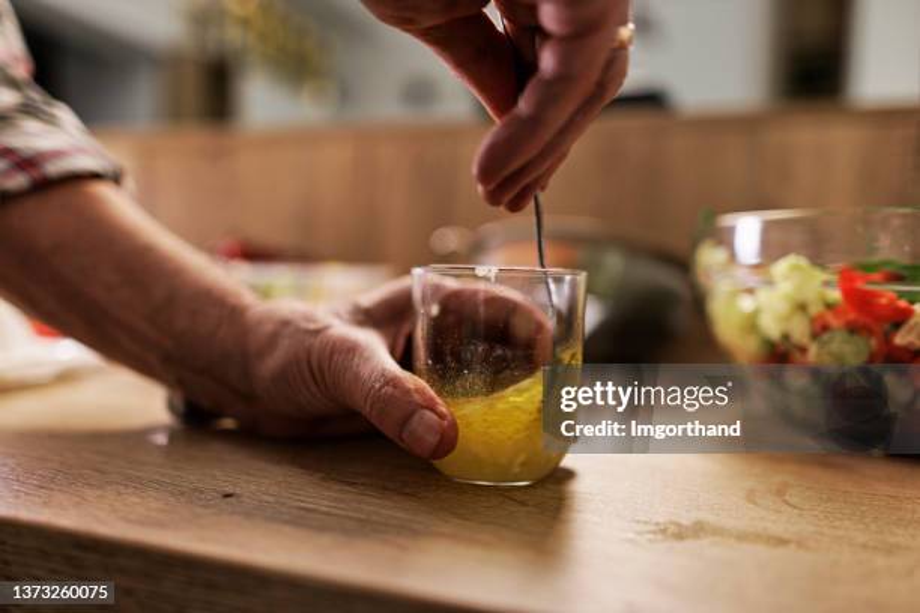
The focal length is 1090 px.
Question: Quick check: the red bell pepper slice at x=872, y=296 wider than 12 millimeters? Yes or no?
Answer: Yes

Question: How wide is the small glass tumbler at x=496, y=361, so I know how far to open the claw?
Answer: Around 71 millimeters

Question: How far is the small glass tumbler at x=496, y=361 from me, looking through this camera?
Answer: Around 459 millimeters

Question: Please report the distance between the lens and the red bell pepper slice at x=872, y=296.
Answer: Around 503 millimeters

Question: What's the as-the-crow-flies distance from the red bell pepper slice at x=872, y=296 to the small glass tumbler at x=496, y=361?
Answer: Around 184 millimeters

